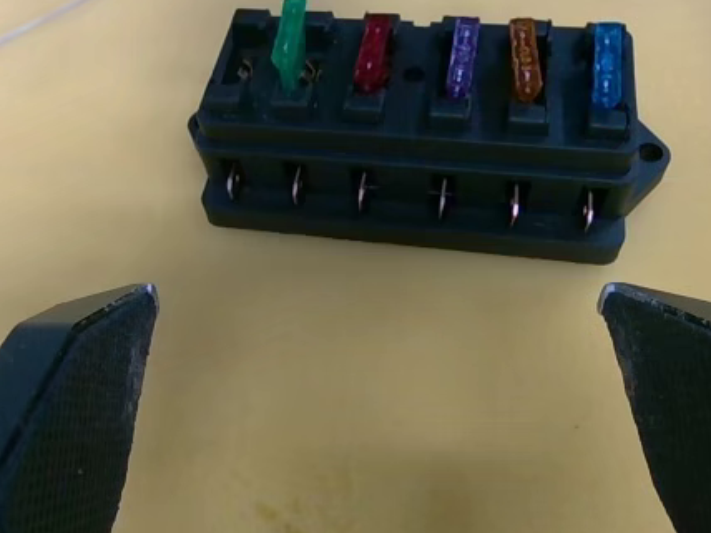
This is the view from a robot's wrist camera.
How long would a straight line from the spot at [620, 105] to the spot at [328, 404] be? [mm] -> ~84 mm
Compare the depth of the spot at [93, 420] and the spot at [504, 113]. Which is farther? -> the spot at [504, 113]
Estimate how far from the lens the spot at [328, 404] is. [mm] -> ~134 mm
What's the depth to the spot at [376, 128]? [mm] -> ~136 mm
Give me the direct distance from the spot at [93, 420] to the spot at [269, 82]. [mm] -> ~92 mm
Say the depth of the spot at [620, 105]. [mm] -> ~131 mm
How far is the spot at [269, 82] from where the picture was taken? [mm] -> ~144 mm
